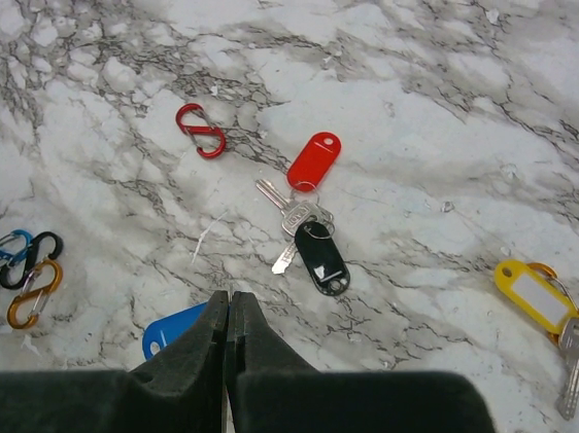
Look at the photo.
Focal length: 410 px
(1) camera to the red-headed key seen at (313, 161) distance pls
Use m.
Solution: Maybe 0.270m.
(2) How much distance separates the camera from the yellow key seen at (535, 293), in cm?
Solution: About 21.9cm from the camera.
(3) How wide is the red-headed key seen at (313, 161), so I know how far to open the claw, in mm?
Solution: Somewhere near 23mm.
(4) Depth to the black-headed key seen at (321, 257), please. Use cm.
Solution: 25.0cm.
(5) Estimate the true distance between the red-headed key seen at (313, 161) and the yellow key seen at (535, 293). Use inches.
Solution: I get 5.9in.
